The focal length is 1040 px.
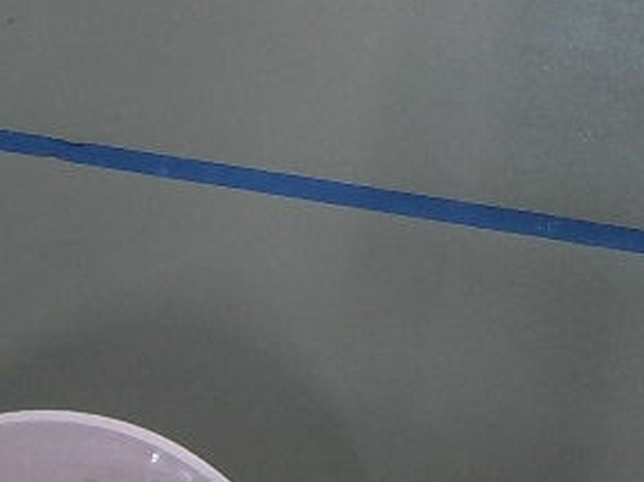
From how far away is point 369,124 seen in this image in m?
0.455

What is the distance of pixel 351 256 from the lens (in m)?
0.443

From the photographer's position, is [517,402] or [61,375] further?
[61,375]

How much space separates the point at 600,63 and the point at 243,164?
16.3 cm

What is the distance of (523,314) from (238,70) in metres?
0.169

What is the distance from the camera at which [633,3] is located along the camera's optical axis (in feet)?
1.452

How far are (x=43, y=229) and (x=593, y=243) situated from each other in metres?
0.240

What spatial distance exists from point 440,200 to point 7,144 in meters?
0.200

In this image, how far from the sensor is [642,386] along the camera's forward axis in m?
0.407

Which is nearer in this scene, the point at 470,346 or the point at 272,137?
the point at 470,346

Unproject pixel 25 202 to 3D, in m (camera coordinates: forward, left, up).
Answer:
(0.479, 0.131, 0.017)

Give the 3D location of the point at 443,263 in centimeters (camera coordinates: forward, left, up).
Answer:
(43.4, -5.1, -0.9)

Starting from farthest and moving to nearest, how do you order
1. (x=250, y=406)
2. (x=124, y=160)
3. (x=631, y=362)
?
(x=124, y=160), (x=250, y=406), (x=631, y=362)

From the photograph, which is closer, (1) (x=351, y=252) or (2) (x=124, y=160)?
(1) (x=351, y=252)

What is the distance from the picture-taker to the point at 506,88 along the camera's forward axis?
0.446 metres

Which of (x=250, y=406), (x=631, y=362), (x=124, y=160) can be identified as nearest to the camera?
(x=631, y=362)

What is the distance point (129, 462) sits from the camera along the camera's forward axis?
1.274ft

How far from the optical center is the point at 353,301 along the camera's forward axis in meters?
0.439

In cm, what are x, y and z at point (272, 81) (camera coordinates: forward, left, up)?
(46.8, 2.2, 7.2)

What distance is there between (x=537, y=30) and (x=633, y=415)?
0.171 meters

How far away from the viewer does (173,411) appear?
0.443 meters

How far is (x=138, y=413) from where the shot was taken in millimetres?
446

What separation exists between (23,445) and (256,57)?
196 mm
